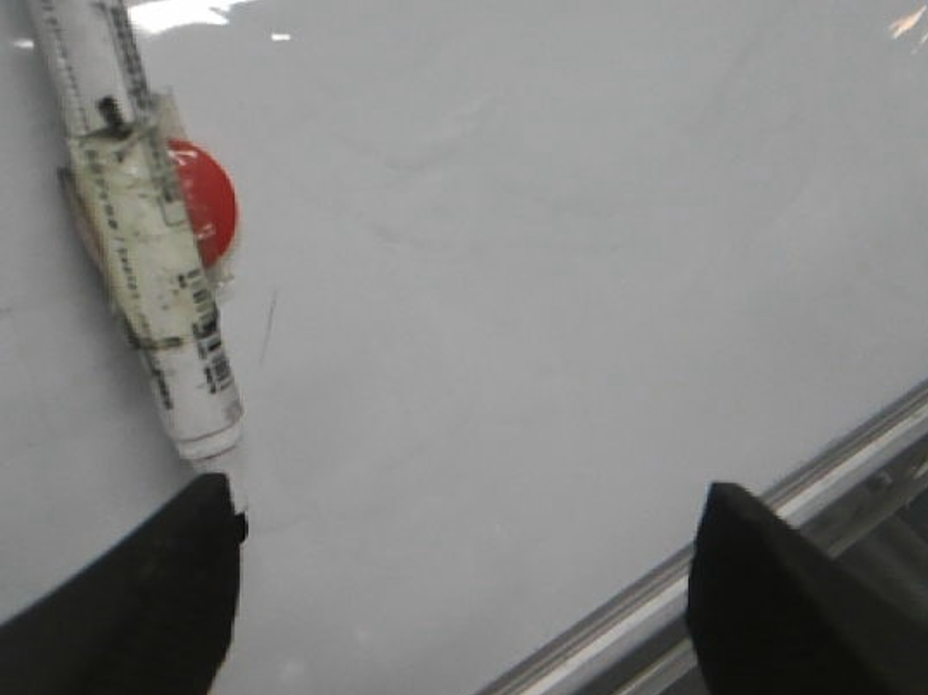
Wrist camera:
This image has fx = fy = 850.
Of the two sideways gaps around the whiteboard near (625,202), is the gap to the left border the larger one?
yes
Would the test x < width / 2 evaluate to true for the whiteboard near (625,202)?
no
